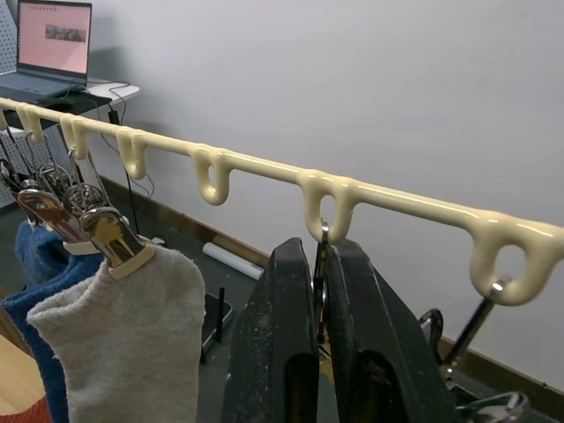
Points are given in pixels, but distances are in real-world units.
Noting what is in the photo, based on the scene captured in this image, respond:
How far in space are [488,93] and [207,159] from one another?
704 mm

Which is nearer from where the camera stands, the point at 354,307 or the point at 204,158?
the point at 354,307

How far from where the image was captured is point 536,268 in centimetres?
7.4

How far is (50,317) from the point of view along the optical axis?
15.4 centimetres

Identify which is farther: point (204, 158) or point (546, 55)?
point (546, 55)

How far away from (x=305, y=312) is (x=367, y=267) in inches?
0.78

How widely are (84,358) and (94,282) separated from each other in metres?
0.042

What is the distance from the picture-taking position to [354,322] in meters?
0.064

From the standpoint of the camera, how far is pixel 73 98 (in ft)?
3.027

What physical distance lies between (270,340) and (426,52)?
738mm

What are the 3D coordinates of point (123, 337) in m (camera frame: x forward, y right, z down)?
(0.172, -0.080, 0.066)

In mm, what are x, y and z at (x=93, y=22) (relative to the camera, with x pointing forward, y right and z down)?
(1012, -560, -549)

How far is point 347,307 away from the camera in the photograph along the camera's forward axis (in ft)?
0.223

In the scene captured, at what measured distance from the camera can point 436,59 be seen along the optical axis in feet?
2.163

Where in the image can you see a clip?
[323,290]

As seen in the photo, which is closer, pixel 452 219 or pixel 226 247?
pixel 452 219

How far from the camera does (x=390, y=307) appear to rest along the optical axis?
6.9 cm

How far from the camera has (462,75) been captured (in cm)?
65.1
